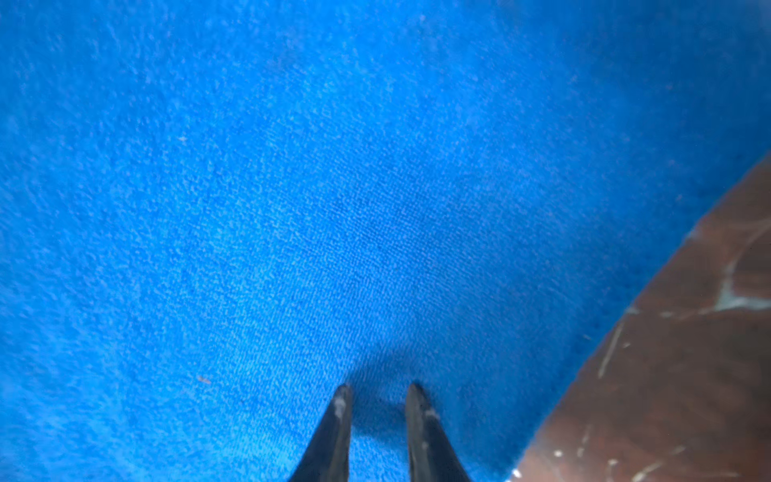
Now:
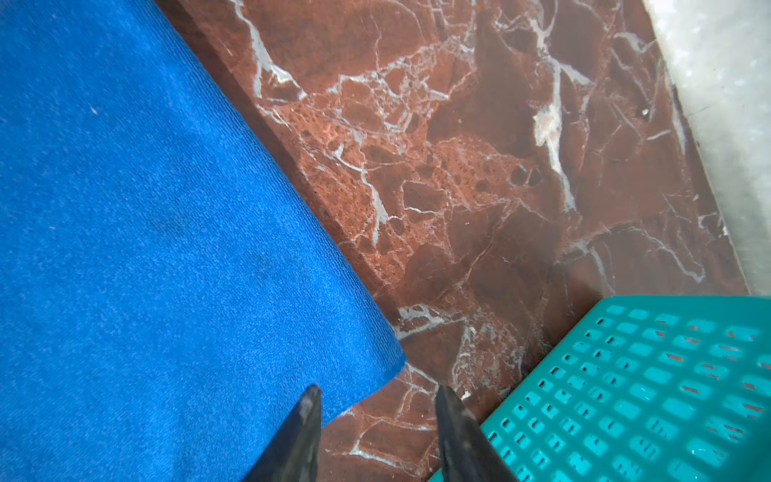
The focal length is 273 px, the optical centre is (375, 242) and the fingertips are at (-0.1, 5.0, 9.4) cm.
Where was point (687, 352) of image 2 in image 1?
out of view
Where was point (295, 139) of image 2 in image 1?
out of view
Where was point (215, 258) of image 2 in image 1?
[361, 69]
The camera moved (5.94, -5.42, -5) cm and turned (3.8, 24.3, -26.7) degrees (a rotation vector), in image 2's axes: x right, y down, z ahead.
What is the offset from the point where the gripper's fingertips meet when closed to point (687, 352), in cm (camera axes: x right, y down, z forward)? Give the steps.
Match in image 1: out of view, so can't triangulate
Depth by eye ≈ 12.3 cm
Right of the camera ≈ 14.2 cm
Down from the camera ≈ 4.6 cm
From the fingertips = (right, down, depth) − fingertips = (14.2, 4.6, 12.3) − (-0.1, 5.0, 9.4) = (14.3, -0.4, 2.9) cm
Is that point where the fingertips would close? no
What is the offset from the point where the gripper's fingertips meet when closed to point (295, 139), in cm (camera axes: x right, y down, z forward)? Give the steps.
Match in image 1: out of view, so can't triangulate
Depth by eye ≈ 13.6 cm
Right of the camera ≈ -4.0 cm
Down from the camera ≈ -4.8 cm
From the fingertips = (right, down, depth) − fingertips = (-4.0, -4.8, 13.6) − (-0.1, 5.0, 9.4) = (-3.9, -9.8, 4.2) cm
Is that point where the fingertips would close? no
